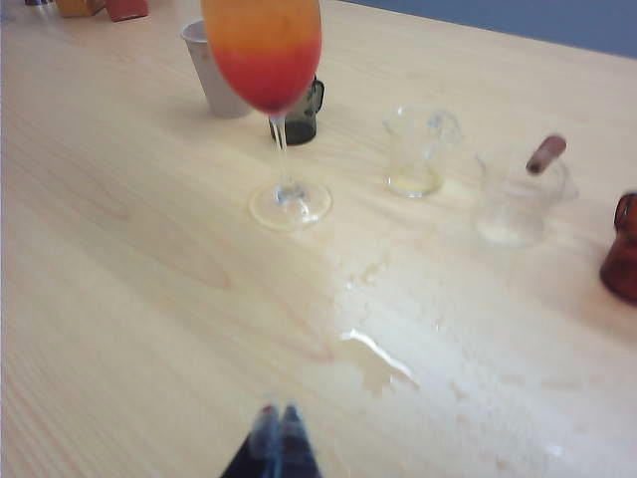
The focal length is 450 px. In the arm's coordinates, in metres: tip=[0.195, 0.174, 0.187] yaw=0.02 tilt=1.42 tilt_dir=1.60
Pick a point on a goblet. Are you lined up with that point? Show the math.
Goblet: at (270, 60)
Spot straight below the gripper: below the image
Offset right in the image ≈ -0.031 m
Offset up in the image ≈ 0.237 m
Image right, in the arm's axes = (cos(yaw), sin(yaw)) = (cos(0.02), sin(0.02)) = (1.000, 0.020)
Image up, in the arm's axes = (-sin(yaw), cos(yaw)) = (-0.020, 1.000)
Move = offset right · image right + offset up · image up = -0.031 · (1.000, 0.020) + 0.237 · (-0.020, 1.000) = (-0.036, 0.236) m
Target = tip + move = (0.195, 0.174) + (-0.036, 0.236) = (0.159, 0.410) m
Distance to move = √((-0.036)² + 0.236²) = 0.239 m
Lined up (within 0.02 m)? 0.239 ≥ 0.02, so no
